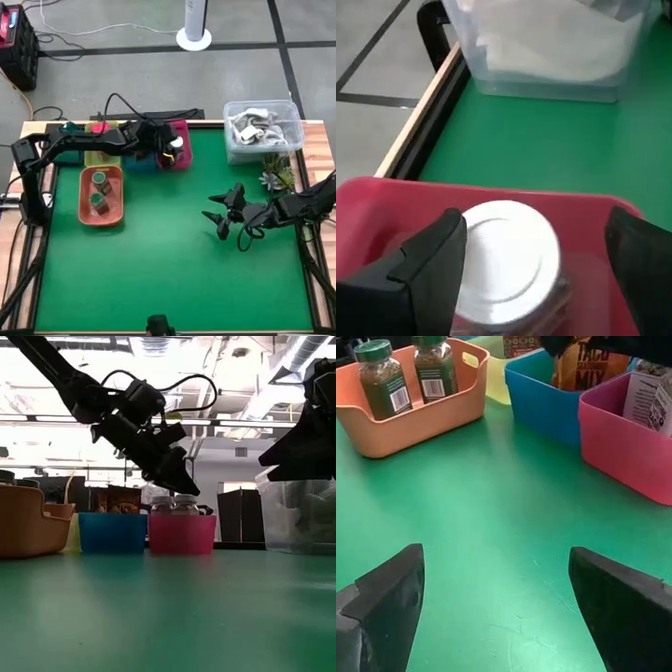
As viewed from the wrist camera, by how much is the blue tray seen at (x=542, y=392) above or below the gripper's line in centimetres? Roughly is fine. up 5cm
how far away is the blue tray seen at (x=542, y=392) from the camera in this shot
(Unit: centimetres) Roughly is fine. roughly 33cm
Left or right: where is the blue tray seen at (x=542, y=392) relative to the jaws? right
